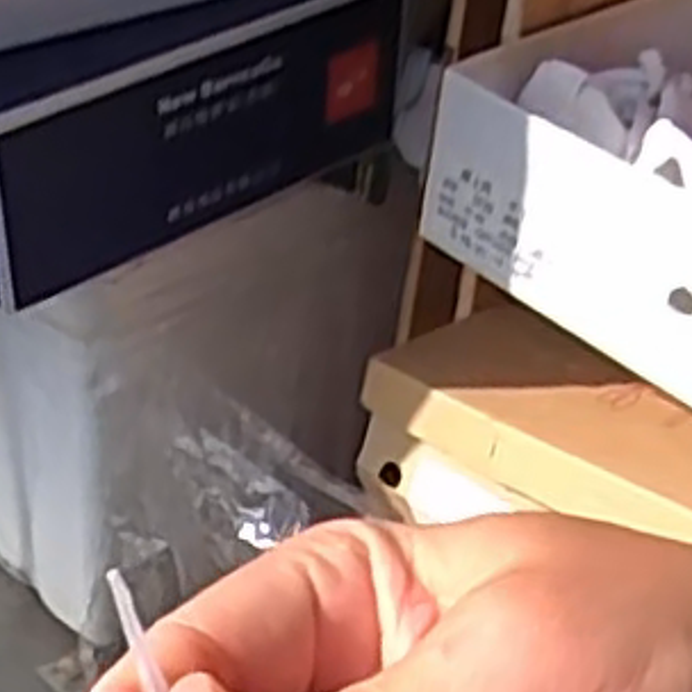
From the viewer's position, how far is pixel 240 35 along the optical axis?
74.8cm

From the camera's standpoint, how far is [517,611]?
0.171m

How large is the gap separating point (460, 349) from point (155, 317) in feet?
0.634

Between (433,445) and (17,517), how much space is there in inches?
14.56

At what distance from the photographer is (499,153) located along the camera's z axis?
26.74 inches

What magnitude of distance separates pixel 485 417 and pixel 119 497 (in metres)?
0.279

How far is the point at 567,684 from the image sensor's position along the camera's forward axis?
0.168 metres

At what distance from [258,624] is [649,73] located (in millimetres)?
613

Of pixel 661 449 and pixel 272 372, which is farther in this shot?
pixel 272 372

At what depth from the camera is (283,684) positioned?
178 millimetres

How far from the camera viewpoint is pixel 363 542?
0.654 ft

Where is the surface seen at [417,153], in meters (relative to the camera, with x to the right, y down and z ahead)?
(0.048, -0.129, 0.901)

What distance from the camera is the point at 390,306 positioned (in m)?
0.967

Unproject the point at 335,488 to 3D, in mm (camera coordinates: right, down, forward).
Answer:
(-6, 86, 779)

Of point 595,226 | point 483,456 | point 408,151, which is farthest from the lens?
point 408,151

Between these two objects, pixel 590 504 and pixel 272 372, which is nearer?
pixel 590 504

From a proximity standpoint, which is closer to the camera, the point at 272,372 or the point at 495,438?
the point at 495,438

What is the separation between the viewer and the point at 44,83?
26.48 inches

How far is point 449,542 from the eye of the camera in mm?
197

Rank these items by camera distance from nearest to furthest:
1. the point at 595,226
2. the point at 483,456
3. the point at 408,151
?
the point at 595,226 < the point at 483,456 < the point at 408,151

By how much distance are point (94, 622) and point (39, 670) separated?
63mm

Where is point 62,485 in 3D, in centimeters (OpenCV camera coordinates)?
(-19.5, 9.6, 88.3)

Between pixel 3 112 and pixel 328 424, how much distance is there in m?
0.415
